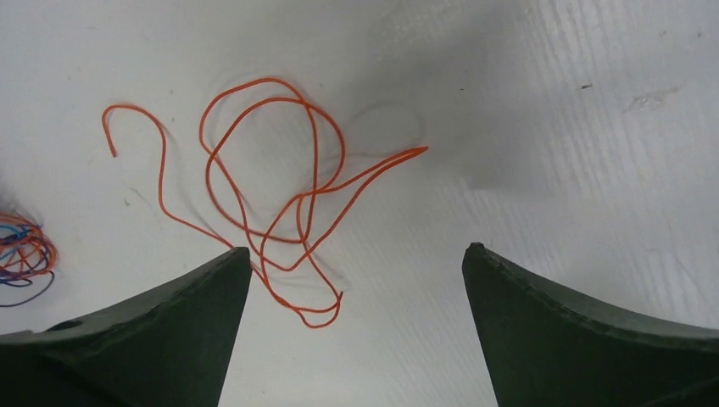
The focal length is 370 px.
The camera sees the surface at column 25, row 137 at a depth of 0.265 meters.
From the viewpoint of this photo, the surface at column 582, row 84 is 0.151 meters away.
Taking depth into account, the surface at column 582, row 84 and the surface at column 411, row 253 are 0.117 meters apart.
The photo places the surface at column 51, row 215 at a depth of 0.294 meters.
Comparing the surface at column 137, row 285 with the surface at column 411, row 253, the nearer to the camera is the surface at column 411, row 253.
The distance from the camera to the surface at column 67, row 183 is 0.273 meters.
